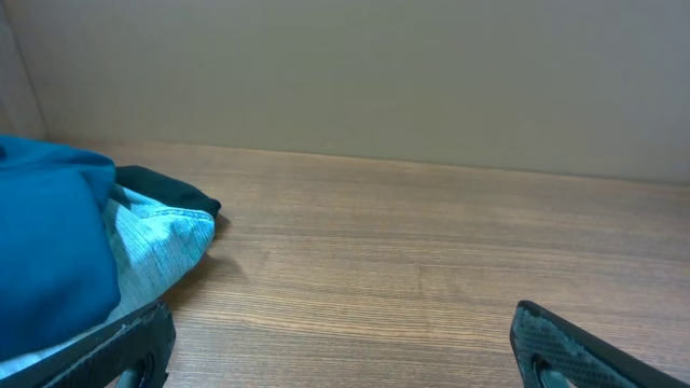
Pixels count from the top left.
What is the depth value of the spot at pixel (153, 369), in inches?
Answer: 3.4
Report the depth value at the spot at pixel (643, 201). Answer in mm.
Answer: 556
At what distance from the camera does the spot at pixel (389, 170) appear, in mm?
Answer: 583
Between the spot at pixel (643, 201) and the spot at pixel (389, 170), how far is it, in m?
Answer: 0.409
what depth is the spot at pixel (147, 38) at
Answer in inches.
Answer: 21.1
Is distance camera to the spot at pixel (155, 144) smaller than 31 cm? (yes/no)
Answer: No
